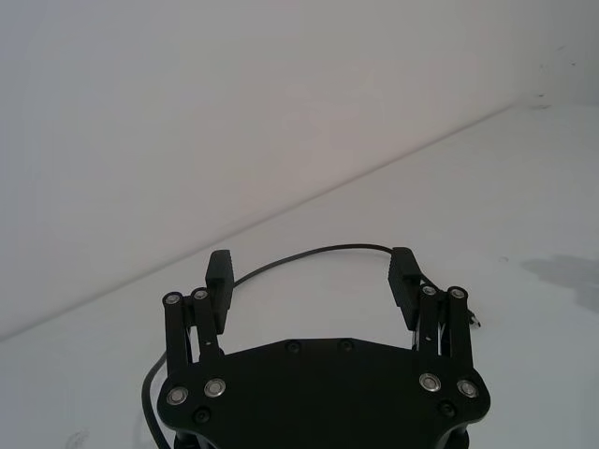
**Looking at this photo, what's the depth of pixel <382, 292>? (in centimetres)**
Roughly 33.4 centimetres.

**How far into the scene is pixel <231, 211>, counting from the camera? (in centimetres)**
48.7 centimetres, roughly.

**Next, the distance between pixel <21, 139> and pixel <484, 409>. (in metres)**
It comes to 0.406 metres.

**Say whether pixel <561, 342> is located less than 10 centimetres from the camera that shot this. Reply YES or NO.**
NO

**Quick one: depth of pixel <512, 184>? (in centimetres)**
That's 45.1 centimetres.

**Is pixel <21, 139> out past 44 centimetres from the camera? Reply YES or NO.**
NO

